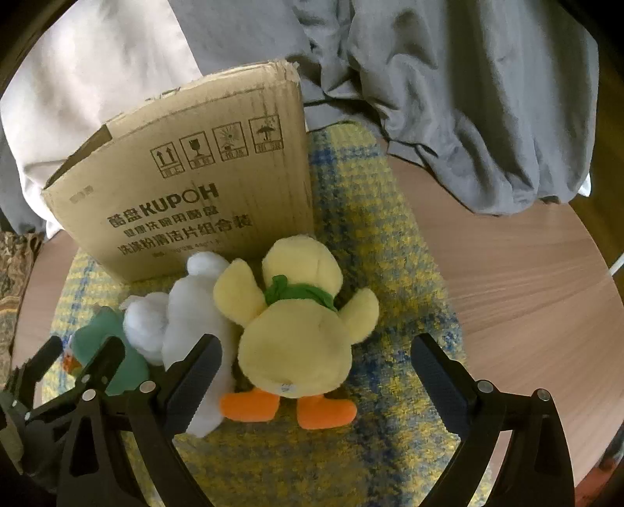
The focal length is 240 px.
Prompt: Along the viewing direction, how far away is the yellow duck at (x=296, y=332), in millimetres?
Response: 119 millimetres.

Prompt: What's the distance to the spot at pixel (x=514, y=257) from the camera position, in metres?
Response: 0.21 metres.

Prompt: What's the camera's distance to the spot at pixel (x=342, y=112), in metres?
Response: 0.37 metres.

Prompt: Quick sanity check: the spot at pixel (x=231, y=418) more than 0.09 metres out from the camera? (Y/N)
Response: Y.

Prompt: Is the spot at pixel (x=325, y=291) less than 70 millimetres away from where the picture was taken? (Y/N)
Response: N.

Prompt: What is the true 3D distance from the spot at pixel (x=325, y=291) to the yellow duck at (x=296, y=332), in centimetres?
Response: 4 centimetres.

